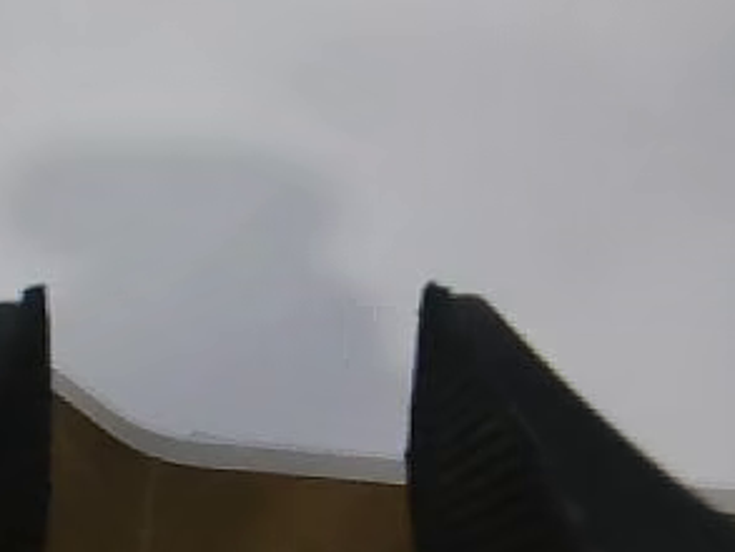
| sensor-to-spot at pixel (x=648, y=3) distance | 17.7 inches |
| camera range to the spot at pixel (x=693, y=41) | 17.4 inches |
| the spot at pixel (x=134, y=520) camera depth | 43.4 inches |
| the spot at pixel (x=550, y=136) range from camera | 16.2 inches |
